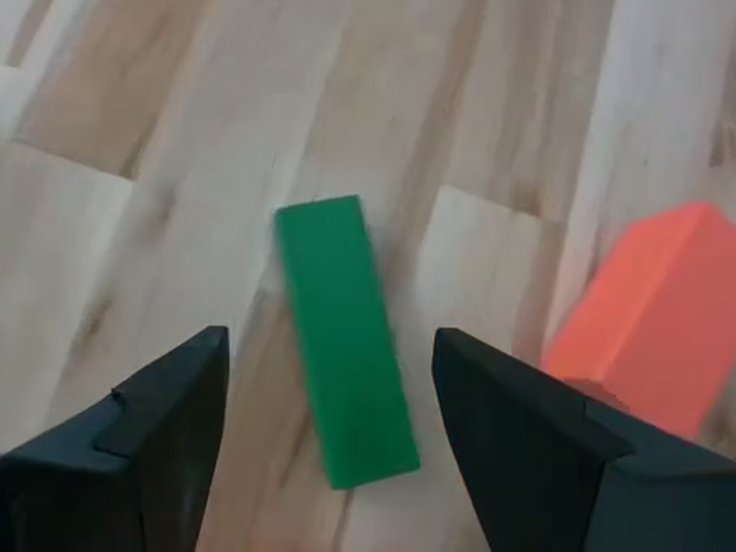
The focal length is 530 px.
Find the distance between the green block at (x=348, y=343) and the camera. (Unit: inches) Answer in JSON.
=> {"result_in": 5.5}
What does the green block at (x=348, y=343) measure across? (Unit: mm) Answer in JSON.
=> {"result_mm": 25}
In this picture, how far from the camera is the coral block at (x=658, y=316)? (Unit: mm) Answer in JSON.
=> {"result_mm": 134}
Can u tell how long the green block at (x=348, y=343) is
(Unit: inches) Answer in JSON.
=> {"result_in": 2.9}
